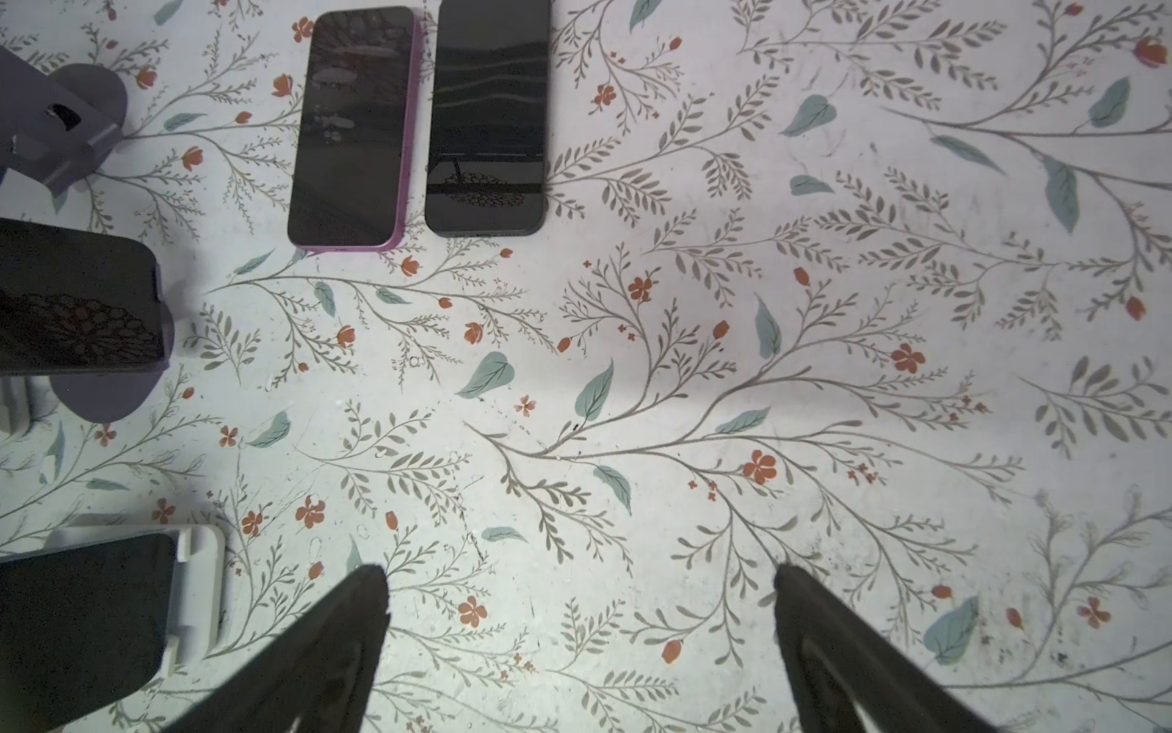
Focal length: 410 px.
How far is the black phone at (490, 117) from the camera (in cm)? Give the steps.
Real size ≈ 7.0 cm
Edge pixels: (432, 115), (546, 119)
Size in pixels = √((546 - 432)² + (119 - 115)²) = 114 px
Distance from the camera = focal length · real size / size in pixels = 410 · 7.0 / 114 = 25.2 cm
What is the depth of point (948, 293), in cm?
20.9
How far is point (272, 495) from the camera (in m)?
0.23
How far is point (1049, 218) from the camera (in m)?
0.21
